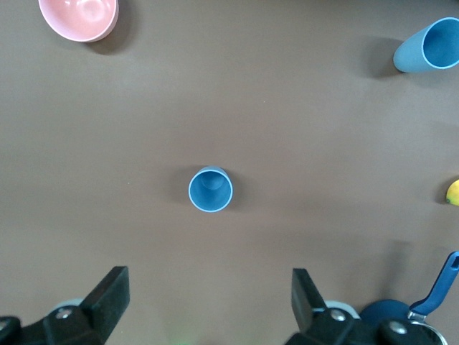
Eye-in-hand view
(1) Along the line the hand is pointing, how far ahead of the fingertips does the cup @ 211,186 lie?
Solution: approx. 43.7 cm
(2) Is my end effector aligned on the cup @ 211,186 inside 2 cm?
Solution: no
